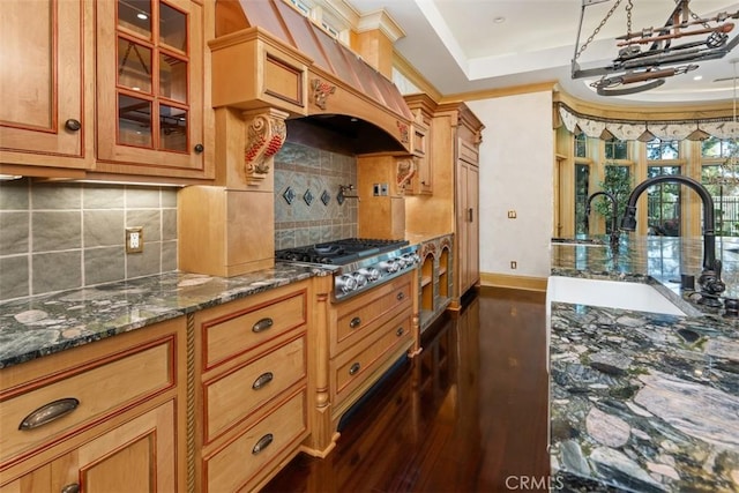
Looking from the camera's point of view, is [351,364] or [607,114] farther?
[607,114]

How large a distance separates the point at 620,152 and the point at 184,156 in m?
7.83

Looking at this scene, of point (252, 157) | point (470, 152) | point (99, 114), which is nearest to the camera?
point (99, 114)

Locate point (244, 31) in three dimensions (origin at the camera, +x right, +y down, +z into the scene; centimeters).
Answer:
(-54, -92, 162)

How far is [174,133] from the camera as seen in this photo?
62.9 inches

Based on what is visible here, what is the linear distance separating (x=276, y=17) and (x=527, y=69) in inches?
160

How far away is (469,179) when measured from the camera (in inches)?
198

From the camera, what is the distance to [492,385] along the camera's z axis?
2609mm

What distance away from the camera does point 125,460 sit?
3.57ft

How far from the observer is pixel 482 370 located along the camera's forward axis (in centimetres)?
285

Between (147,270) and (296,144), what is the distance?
1.31m

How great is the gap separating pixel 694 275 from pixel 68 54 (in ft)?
7.83

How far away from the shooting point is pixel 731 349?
2.68ft

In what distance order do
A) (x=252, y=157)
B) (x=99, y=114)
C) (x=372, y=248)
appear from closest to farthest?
1. (x=99, y=114)
2. (x=252, y=157)
3. (x=372, y=248)

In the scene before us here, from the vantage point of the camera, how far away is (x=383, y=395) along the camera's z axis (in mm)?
2479

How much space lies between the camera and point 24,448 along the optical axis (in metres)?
0.88

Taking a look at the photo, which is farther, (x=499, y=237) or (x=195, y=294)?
(x=499, y=237)

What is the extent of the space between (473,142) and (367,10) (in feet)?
8.44

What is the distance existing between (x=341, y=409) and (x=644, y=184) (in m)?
1.79

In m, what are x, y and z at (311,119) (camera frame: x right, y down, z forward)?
(-0.41, -0.90, 2.69)

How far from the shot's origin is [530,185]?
5461 millimetres

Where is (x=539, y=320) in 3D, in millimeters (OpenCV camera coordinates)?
(1800, 781, 4004)

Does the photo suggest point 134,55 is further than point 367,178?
No
